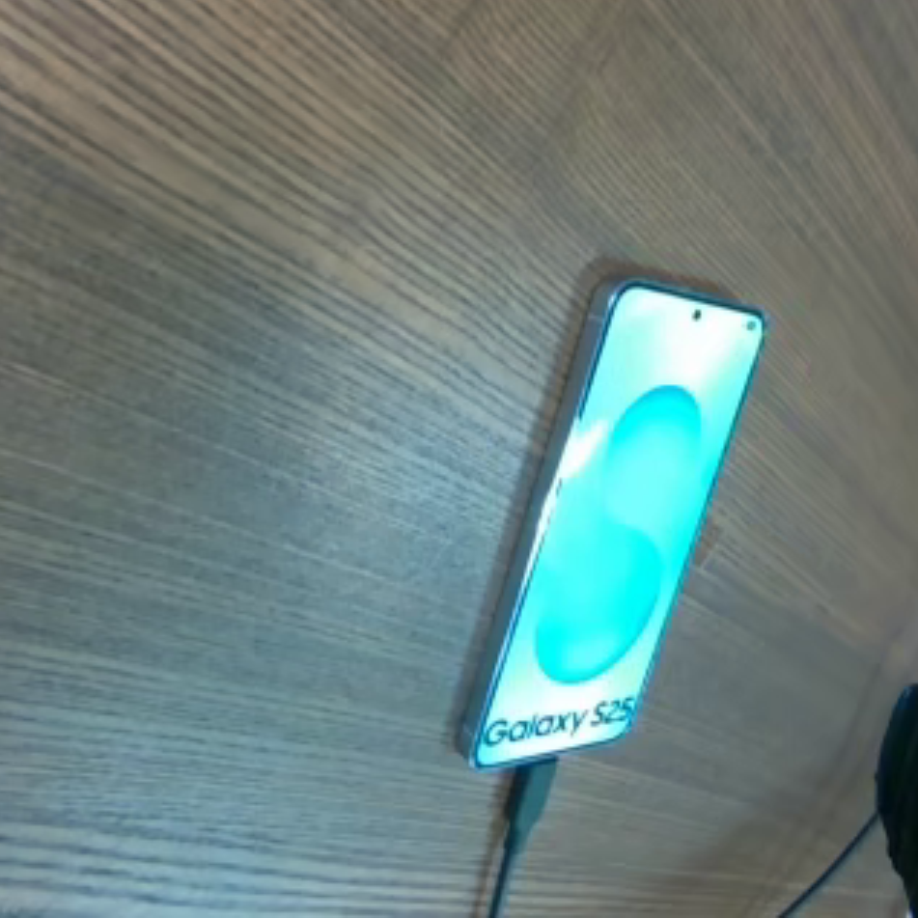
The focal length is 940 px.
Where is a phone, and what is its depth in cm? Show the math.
Position in the image: (667, 351)
Endpoints: (542, 757), (687, 292)
Size in pixels = sqrt((687 - 542)**2 + (757 - 292)**2) = 487 px
Physical size ~ 14.5 cm
Depth = focal length * physical size / size in pixels = 940 * 14.5 / 487 = 28.0 cm
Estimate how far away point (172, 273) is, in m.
0.17
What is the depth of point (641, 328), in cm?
24.7
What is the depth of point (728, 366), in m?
0.27
